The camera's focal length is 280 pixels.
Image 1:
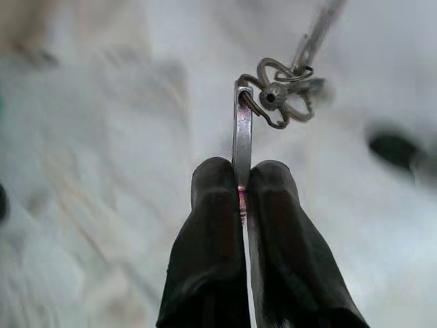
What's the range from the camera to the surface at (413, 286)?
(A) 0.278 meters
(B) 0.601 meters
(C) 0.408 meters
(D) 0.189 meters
(B)
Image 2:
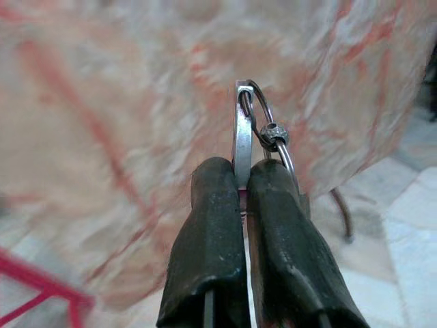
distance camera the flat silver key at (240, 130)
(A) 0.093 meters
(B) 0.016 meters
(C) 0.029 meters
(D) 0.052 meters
(A)
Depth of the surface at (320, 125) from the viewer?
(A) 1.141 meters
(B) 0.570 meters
(B)
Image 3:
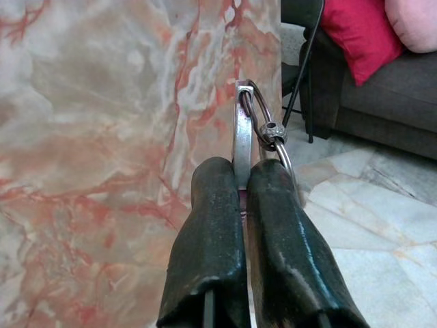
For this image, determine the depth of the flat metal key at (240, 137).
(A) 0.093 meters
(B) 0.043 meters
(A)
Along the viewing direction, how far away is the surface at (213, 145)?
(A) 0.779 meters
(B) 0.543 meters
(B)
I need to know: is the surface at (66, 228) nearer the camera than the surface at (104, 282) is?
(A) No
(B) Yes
(B)
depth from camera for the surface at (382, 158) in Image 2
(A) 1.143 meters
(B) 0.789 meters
(B)
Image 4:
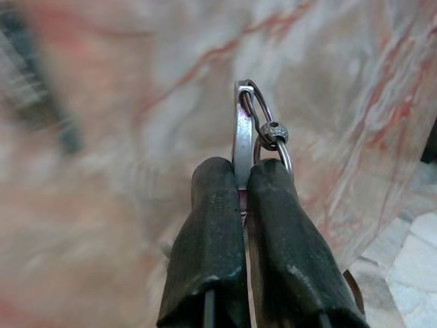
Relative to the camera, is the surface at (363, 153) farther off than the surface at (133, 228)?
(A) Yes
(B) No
(A)
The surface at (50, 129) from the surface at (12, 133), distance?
0.016 meters
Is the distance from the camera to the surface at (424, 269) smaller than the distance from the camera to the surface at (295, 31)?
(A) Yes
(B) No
(B)
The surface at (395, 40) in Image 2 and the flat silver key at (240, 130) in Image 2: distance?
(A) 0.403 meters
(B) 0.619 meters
(B)
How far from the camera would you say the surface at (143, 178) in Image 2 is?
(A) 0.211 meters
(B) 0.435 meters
(B)
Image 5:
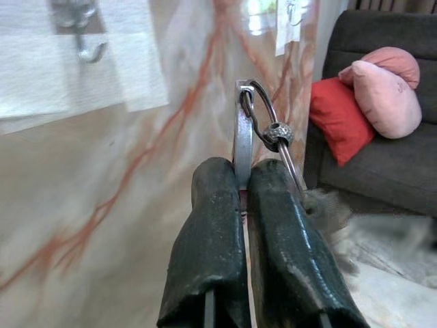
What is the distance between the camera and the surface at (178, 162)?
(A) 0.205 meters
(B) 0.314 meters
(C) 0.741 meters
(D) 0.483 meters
(A)
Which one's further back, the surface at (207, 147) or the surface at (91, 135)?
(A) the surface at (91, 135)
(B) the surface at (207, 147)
(B)
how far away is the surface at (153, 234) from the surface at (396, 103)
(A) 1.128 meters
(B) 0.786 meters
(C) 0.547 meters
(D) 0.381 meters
(A)
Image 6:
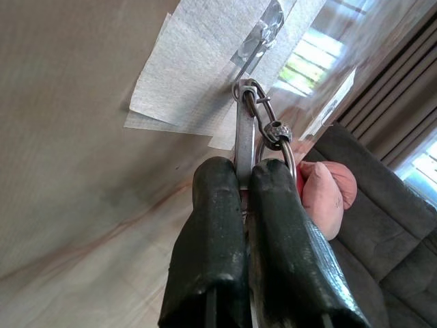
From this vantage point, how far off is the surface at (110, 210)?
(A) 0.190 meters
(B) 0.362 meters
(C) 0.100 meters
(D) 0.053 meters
(C)
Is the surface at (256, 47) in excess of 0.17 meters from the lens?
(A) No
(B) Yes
(A)
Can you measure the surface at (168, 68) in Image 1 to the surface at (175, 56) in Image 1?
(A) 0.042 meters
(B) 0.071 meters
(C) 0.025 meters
(A)
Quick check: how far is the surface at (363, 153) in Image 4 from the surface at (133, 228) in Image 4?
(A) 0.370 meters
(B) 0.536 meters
(A)
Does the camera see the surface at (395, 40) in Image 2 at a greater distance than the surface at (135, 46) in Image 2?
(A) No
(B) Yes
(B)
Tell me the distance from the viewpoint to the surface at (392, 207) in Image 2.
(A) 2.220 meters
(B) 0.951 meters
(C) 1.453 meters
(B)
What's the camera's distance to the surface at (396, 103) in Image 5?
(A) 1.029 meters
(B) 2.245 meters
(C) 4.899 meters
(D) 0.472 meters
(A)
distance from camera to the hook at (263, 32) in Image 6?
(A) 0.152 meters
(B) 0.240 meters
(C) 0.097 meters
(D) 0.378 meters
(C)
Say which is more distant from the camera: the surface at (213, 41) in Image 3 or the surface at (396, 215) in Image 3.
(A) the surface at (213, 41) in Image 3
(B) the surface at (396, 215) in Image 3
(B)
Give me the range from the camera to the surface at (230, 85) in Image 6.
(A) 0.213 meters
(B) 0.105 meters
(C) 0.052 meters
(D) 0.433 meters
(B)
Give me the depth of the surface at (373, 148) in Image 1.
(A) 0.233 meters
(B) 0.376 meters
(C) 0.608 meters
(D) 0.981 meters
(C)
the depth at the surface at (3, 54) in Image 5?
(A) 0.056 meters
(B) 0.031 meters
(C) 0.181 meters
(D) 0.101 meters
(D)
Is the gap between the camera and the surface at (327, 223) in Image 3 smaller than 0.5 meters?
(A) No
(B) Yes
(A)
